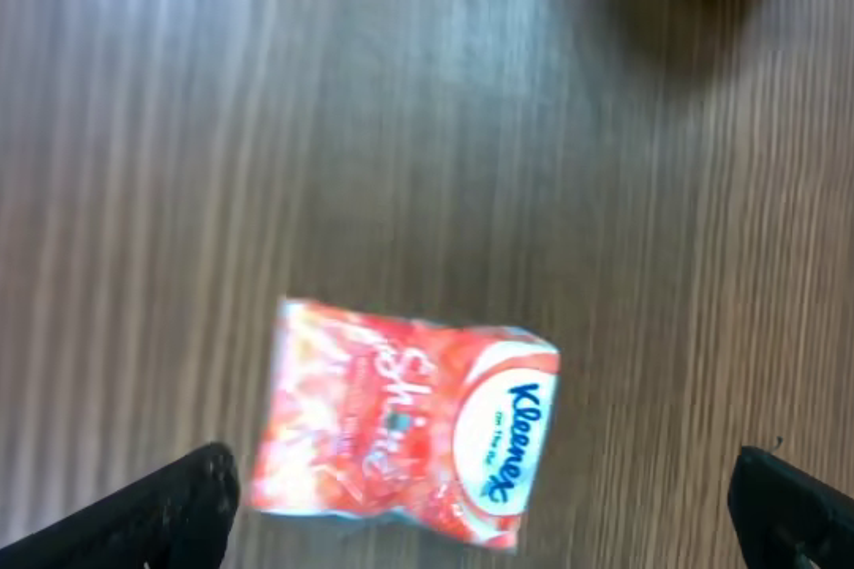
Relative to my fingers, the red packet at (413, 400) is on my left.
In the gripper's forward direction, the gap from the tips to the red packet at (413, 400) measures 1.1 inches.
